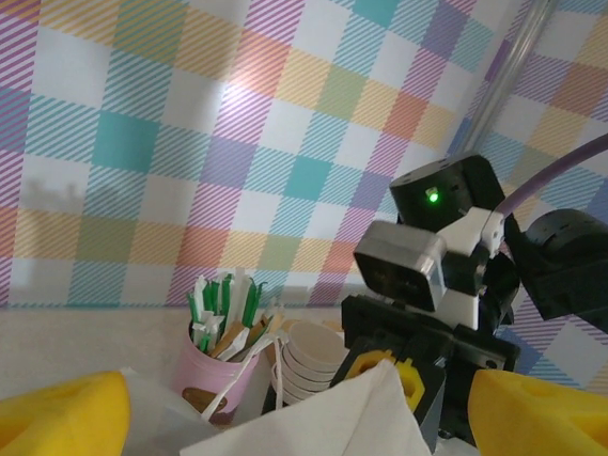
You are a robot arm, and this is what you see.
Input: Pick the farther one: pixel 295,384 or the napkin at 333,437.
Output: Pixel 295,384.
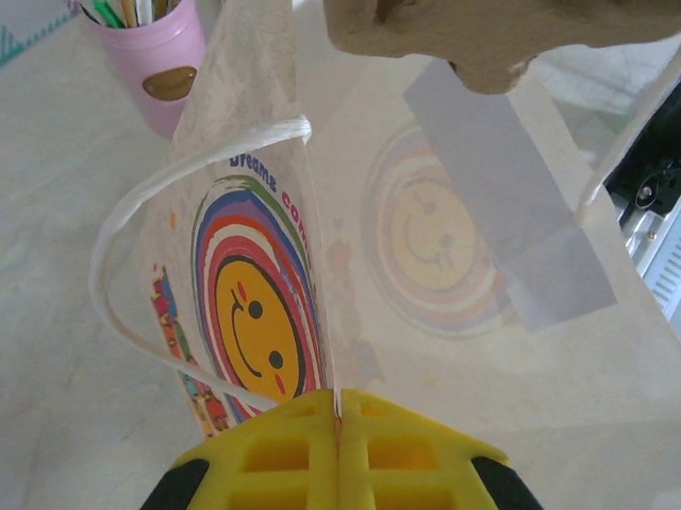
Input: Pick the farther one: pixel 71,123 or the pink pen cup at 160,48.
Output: Pixel 71,123.
